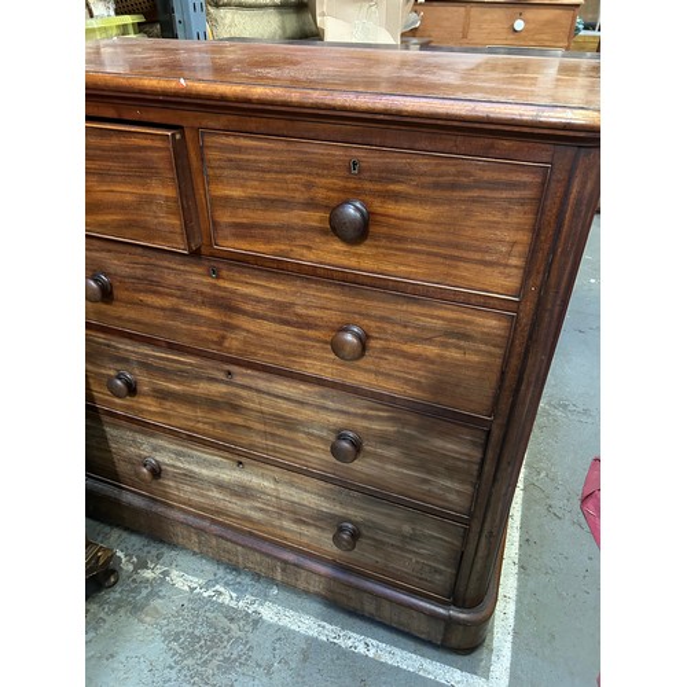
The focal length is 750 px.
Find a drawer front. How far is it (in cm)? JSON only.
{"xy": [305, 326], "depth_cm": 150.6}
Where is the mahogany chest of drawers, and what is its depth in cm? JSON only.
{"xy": [329, 304], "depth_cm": 145.6}
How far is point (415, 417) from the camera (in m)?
1.52
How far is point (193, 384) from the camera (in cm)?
173.0
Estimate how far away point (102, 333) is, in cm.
175.0
